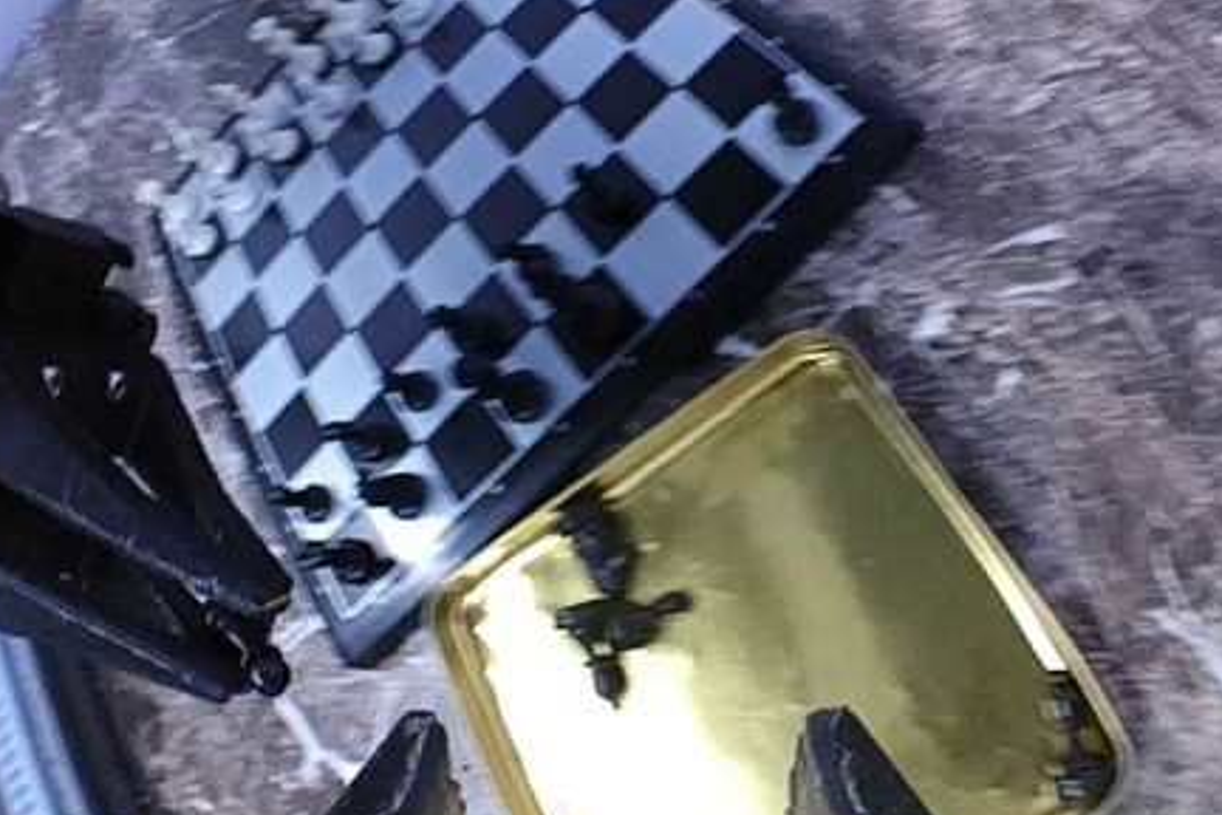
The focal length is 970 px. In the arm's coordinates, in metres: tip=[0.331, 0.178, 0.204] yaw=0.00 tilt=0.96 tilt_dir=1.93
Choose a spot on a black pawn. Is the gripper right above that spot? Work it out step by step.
Black pawn: pixel (796, 114)
Where the gripper would land: (932, 693)
Offset right in the picture ≈ -0.024 m
Offset up in the picture ≈ 0.189 m
Picture right, in the arm's axes = (cos(yaw), sin(yaw)) = (cos(0.00), sin(0.00)) = (1.000, 0.000)
Picture up, in the arm's axes = (-sin(yaw), cos(yaw)) = (0.000, 1.000)
Move = offset right · picture right + offset up · picture up = -0.024 · (1.000, 0.000) + 0.189 · (0.000, 1.000) = (-0.024, 0.189) m
Goal = tip + move = (0.331, 0.178) + (-0.024, 0.189) = (0.307, 0.367) m
Distance to move = √((-0.024)² + 0.189²) = 0.191 m
Lined up (within 0.02 m)? 0.191 ≥ 0.02, so no
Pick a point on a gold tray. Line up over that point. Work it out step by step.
Gold tray: pixel (790, 502)
Where the gripper would land: (932, 693)
Offset right in the picture ≈ -0.041 m
Offset up in the picture ≈ 0.062 m
Picture right, in the arm's axes = (cos(yaw), sin(yaw)) = (cos(0.00), sin(0.00)) = (1.000, 0.000)
Picture up, in the arm's axes = (-sin(yaw), cos(yaw)) = (0.000, 1.000)
Move = offset right · picture right + offset up · picture up = -0.041 · (1.000, 0.000) + 0.062 · (0.000, 1.000) = (-0.041, 0.062) m
Goal = tip + move = (0.331, 0.178) + (-0.041, 0.062) = (0.290, 0.240) m
Distance to move = √((-0.041)² + 0.062²) = 0.074 m
Already lined up (within 0.02 m)? 0.074 ≥ 0.02, so no
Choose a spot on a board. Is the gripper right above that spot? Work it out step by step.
Board: pixel (586, 49)
Where the gripper would land: (932, 693)
Offset right in the picture ≈ -0.106 m
Offset up in the picture ≈ 0.243 m
Picture right, in the arm's axes = (cos(yaw), sin(yaw)) = (cos(0.00), sin(0.00)) = (1.000, 0.000)
Picture up, in the arm's axes = (-sin(yaw), cos(yaw)) = (0.000, 1.000)
Move = offset right · picture right + offset up · picture up = -0.106 · (1.000, 0.000) + 0.243 · (0.000, 1.000) = (-0.106, 0.243) m
Goal = tip + move = (0.331, 0.178) + (-0.106, 0.243) = (0.225, 0.421) m
Distance to move = √((-0.106)² + 0.243²) = 0.265 m
Lined up (within 0.02 m)? 0.265 ≥ 0.02, so no
